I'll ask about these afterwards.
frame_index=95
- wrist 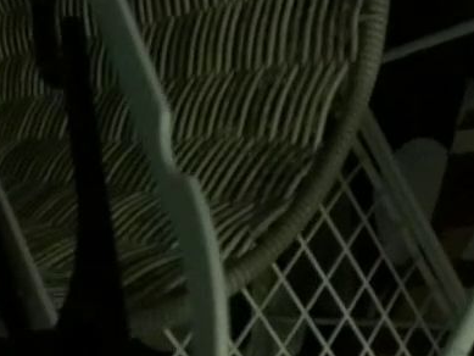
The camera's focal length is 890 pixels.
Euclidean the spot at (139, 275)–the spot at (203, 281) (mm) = 144
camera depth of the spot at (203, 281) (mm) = 160
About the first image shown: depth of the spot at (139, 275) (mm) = 300
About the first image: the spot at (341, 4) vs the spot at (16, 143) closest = spot at (341, 4)
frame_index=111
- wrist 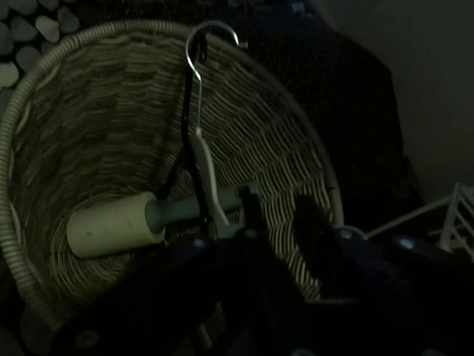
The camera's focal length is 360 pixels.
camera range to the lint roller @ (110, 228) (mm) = 408
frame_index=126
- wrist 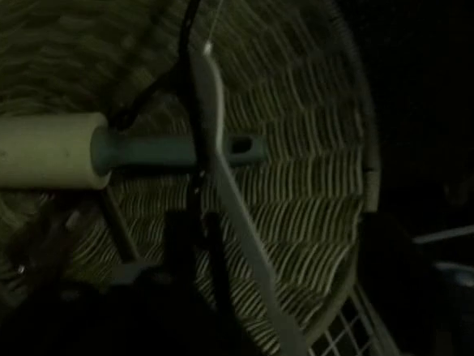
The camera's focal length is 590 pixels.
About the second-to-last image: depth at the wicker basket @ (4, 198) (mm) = 196
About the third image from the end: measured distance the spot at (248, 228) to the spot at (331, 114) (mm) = 63
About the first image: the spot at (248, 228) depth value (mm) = 318
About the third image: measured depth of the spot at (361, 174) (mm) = 401
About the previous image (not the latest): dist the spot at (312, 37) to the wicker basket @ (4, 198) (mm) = 659
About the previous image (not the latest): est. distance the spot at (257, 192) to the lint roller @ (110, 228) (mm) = 173
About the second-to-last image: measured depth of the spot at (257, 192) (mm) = 395
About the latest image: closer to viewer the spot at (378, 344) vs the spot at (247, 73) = spot at (247, 73)
